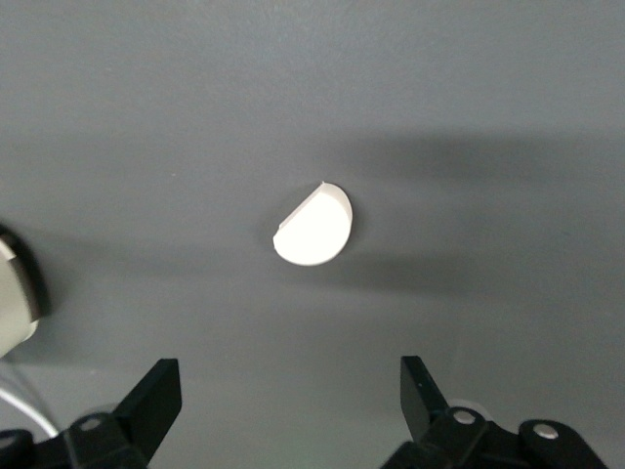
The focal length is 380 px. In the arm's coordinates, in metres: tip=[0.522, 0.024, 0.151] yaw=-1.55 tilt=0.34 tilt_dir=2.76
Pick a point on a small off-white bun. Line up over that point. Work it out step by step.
Small off-white bun: at (312, 226)
Where the gripper would land: (323, 258)
Error right in the picture ≈ -0.008 m
Error up in the picture ≈ 0.025 m
Picture right, in the arm's axes = (cos(yaw), sin(yaw)) = (cos(-1.55), sin(-1.55)) = (0.021, -1.000)
Picture up, in the arm's axes = (-sin(yaw), cos(yaw)) = (1.000, 0.021)
Move = error right × picture right + error up × picture up = -0.008 × (0.021, -1.000) + 0.025 × (1.000, 0.021) = (0.025, 0.009) m
Target = tip + move = (0.522, 0.024) + (0.025, 0.009) = (0.547, 0.033) m
Length of the move = √(0.025² + 0.009²) = 0.027 m
Lined up before moving (within 0.02 m)? 0.027 ≥ 0.02, so no
